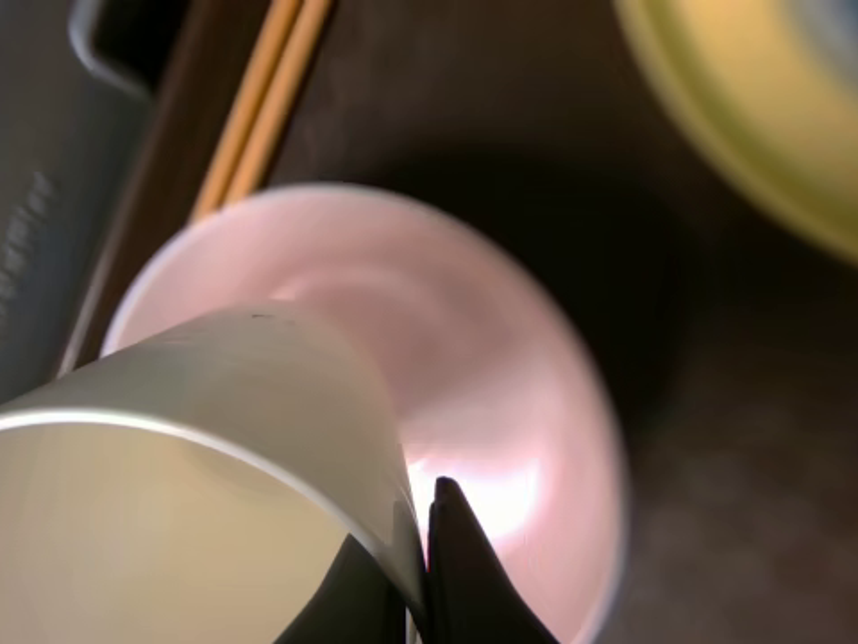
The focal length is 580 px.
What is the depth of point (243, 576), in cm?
12.0
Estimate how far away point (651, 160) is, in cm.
13.7
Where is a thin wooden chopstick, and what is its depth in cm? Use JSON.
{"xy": [236, 124], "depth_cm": 16.3}
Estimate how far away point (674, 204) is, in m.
0.14
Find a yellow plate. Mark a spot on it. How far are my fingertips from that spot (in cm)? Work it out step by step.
Where the fingertips would meet: at (402, 532), depth ~ 9.5 cm
Yellow plate: at (857, 172), depth ~ 11.9 cm
Ahead = object depth - fingertip depth = 11.9 - 9.5 = 2.4 cm
Right of the fingertips ~ 9.4 cm
Down from the fingertips ~ -6.5 cm
Total distance = sqrt(ahead**2 + right**2 + down**2) = sqrt(2.4**2 + 9.4**2 + (-6.5)**2) = 11.7 cm
